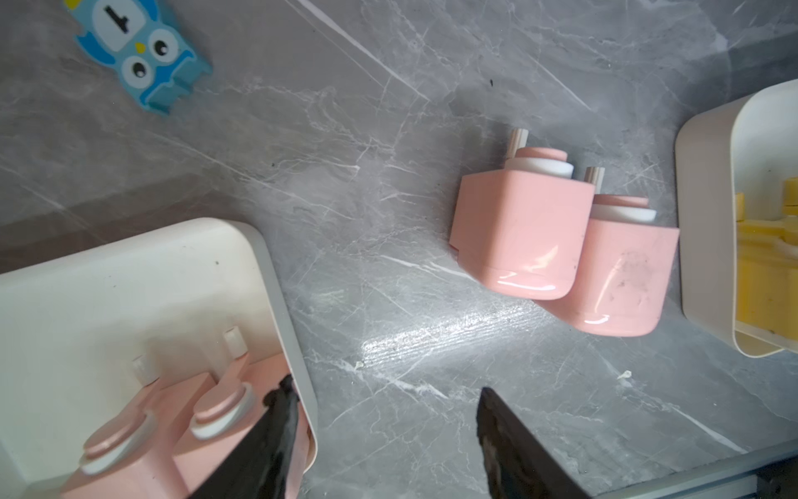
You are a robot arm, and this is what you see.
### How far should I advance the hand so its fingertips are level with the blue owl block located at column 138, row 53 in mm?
141 mm

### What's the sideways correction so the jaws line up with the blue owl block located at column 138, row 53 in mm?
155 mm to the left

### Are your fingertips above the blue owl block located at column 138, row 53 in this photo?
no

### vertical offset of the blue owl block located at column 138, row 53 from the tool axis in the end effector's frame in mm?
109 mm up

